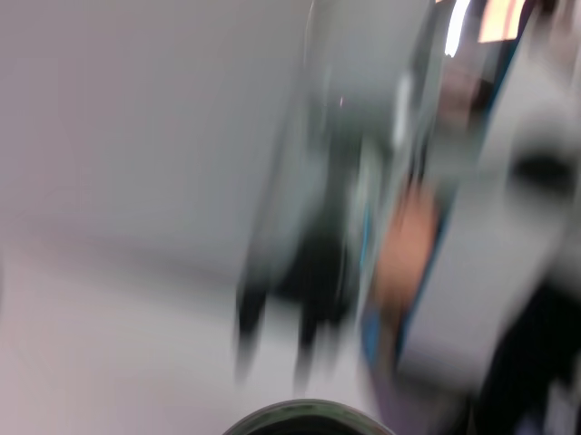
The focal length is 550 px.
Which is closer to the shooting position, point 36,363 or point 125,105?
point 36,363

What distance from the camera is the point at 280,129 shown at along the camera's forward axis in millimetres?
788

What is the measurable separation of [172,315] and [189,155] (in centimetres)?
24.1

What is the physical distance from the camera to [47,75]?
74.3 cm

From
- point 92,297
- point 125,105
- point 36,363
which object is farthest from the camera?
point 125,105

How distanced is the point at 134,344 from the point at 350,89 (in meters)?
0.45

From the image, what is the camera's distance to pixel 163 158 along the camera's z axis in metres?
0.79

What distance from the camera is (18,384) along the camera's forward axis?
0.50 meters

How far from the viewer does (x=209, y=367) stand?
604mm

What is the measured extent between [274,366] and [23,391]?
0.27m

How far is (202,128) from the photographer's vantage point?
780mm

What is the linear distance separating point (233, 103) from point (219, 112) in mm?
24

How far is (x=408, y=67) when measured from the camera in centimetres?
77.3

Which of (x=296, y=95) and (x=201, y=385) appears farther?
(x=296, y=95)

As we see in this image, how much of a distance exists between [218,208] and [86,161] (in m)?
0.20

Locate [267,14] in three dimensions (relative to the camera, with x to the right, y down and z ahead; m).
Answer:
(-0.023, -0.273, 0.733)

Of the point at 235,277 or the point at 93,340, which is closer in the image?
the point at 93,340

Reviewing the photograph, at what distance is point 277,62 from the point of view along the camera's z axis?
75.6cm

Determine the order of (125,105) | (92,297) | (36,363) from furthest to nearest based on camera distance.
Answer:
(125,105)
(92,297)
(36,363)

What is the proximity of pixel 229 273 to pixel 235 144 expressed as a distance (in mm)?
192

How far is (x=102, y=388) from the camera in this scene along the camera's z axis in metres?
0.52

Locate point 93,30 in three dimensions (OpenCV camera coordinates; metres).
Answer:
(-0.248, -0.249, 0.726)

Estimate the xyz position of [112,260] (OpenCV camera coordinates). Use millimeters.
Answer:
(-233, 53, 749)
